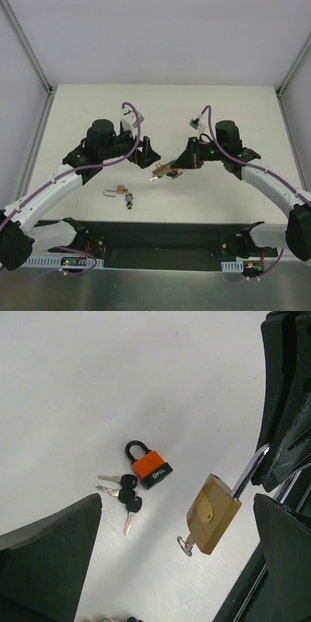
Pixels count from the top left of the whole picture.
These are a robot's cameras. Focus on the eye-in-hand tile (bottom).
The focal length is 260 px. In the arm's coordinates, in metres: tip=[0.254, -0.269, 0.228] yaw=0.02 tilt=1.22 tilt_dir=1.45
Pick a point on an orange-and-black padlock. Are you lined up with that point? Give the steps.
Orange-and-black padlock: at (150, 465)
Going straight down, the gripper lands at: (123, 528)
Error right in the picture ≈ 0.028 m
Error up in the picture ≈ 0.085 m
Picture right, in the arm's axes = (cos(yaw), sin(yaw)) = (cos(0.02), sin(0.02)) = (1.000, 0.020)
Picture up, in the arm's axes = (-sin(yaw), cos(yaw)) = (-0.020, 1.000)
Move = error right × picture right + error up × picture up = 0.028 × (1.000, 0.020) + 0.085 × (-0.020, 1.000) = (0.026, 0.086) m
Goal = tip + move = (0.254, -0.269) + (0.026, 0.086) = (0.280, -0.183) m
Length of the move = √(0.026² + 0.086²) = 0.090 m
Lined up (within 0.02 m)? 0.090 ≥ 0.02, so no
